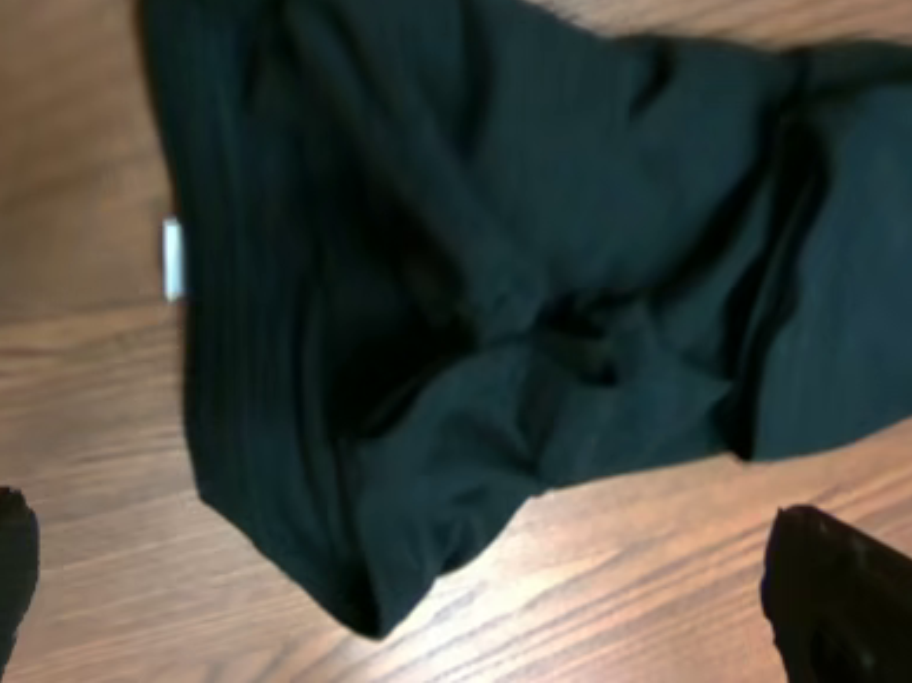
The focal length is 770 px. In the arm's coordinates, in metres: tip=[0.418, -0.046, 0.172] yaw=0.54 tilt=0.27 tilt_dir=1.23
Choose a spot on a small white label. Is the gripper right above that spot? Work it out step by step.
Small white label: at (170, 224)
Where the gripper would land: (295, 217)
Offset right in the image ≈ -0.041 m
Offset up in the image ≈ -0.001 m
Image right, in the arm's axes = (cos(yaw), sin(yaw)) = (cos(0.54), sin(0.54)) = (0.858, 0.514)
Image up, in the arm's axes = (-sin(yaw), cos(yaw)) = (-0.514, 0.858)
Move = offset right * image right + offset up * image up = -0.041 * (0.858, 0.514) + (-0.001) * (-0.514, 0.858) = (-0.035, -0.022) m
New position = tip + move = (0.418, -0.046) + (-0.035, -0.022) = (0.383, -0.068) m
Distance to move = sqrt((-0.035)^2 + (-0.022)^2) = 0.041 m
Lined up (within 0.02 m)? 0.041 >= 0.02, so no
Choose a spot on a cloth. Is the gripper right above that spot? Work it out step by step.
Cloth: at (583, 257)
Where the gripper would land: (295, 217)
Offset right in the image ≈ 0.096 m
Offset up in the image ≈ -0.012 m
Image right, in the arm's axes = (cos(yaw), sin(yaw)) = (cos(0.54), sin(0.54)) = (0.858, 0.514)
Image up, in the arm's axes = (-sin(yaw), cos(yaw)) = (-0.514, 0.858)
Move = offset right * image right + offset up * image up = 0.096 * (0.858, 0.514) + (-0.012) * (-0.514, 0.858) = (0.089, 0.039) m
New position = tip + move = (0.418, -0.046) + (0.089, 0.039) = (0.507, -0.007) m
Distance to move = sqrt(0.089^2 + 0.039^2) = 0.097 m
Lined up (within 0.02 m)? 0.097 >= 0.02, so no
